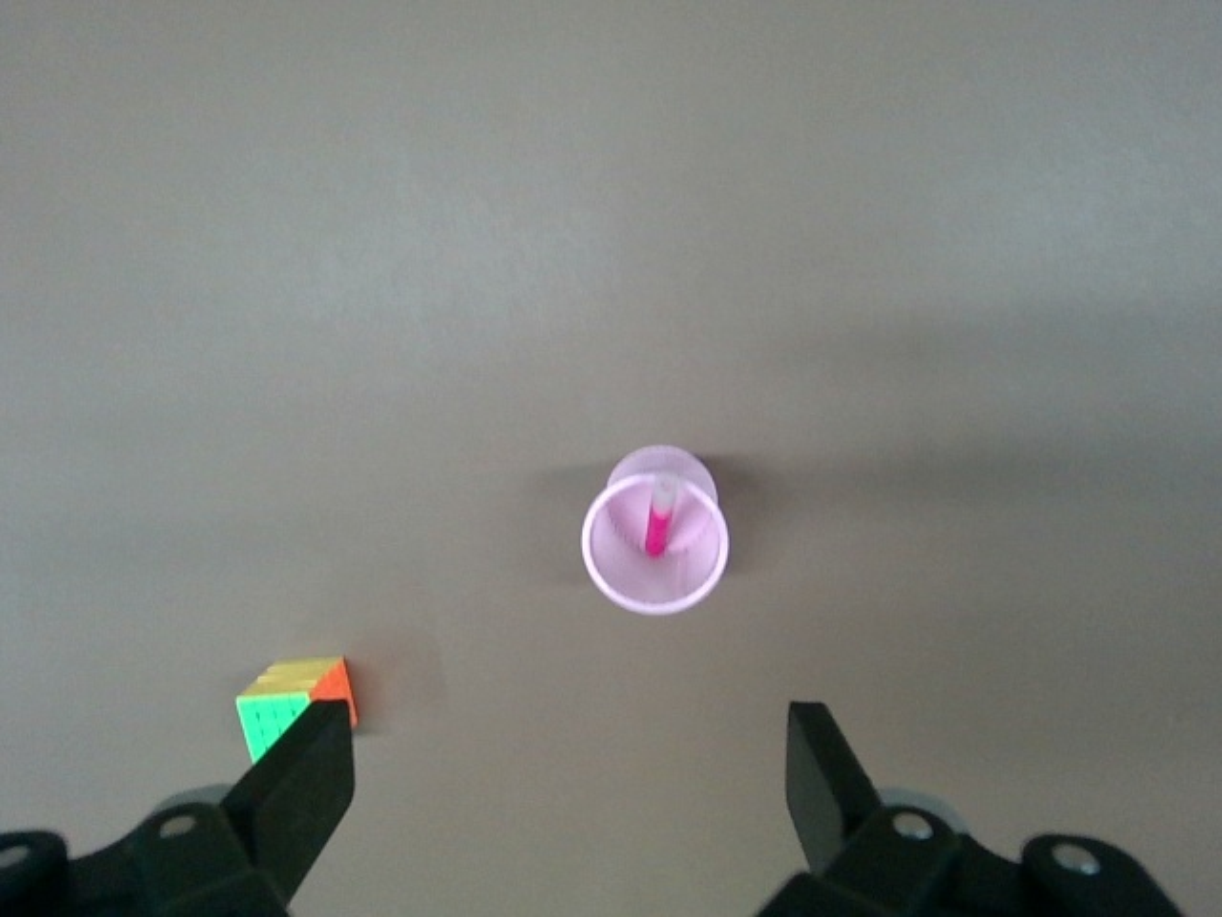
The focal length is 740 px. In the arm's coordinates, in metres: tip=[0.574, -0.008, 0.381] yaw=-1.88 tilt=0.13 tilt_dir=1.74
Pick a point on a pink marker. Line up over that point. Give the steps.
Pink marker: at (657, 520)
Going straight down, the gripper lands at: (656, 498)
Offset right in the image ≈ -0.001 m
Offset up in the image ≈ -0.019 m
Image right, in the arm's axes = (cos(yaw), sin(yaw)) = (cos(-1.88), sin(-1.88)) = (-0.304, -0.953)
Image up, in the arm's axes = (-sin(yaw), cos(yaw)) = (0.953, -0.304)
Move = offset right · image right + offset up · image up = -0.001 · (-0.304, -0.953) + (-0.019) · (0.953, -0.304) = (-0.018, 0.007) m
New position = tip + move = (0.574, -0.008) + (-0.018, 0.007) = (0.556, -0.001) m
Distance to move = √((-0.018)² + 0.007²) = 0.019 m
Already lined up (within 0.02 m)? 0.019 < 0.02, so yes
